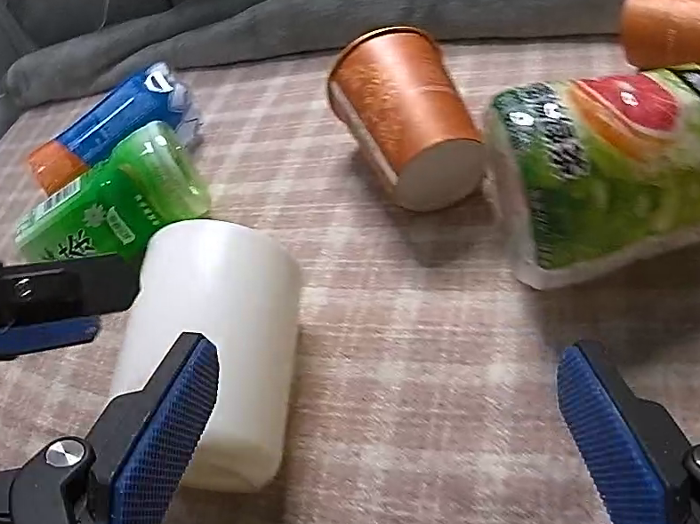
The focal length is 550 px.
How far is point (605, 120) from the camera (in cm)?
18.2
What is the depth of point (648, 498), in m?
0.07
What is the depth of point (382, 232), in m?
0.28
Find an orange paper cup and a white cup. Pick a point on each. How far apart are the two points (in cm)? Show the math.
Orange paper cup: pixel (387, 87), depth ≈ 26.1 cm
White cup: pixel (219, 279), depth ≈ 19.7 cm
Offset in the image plane ≈ 10.5 cm
Depth offset = 26.1 - 19.7 = 6.4 cm
Total distance = sqrt(offset in the image plane^2 + depth offset^2) = sqrt(10.5^2 + 6.4^2) = 12.3 cm
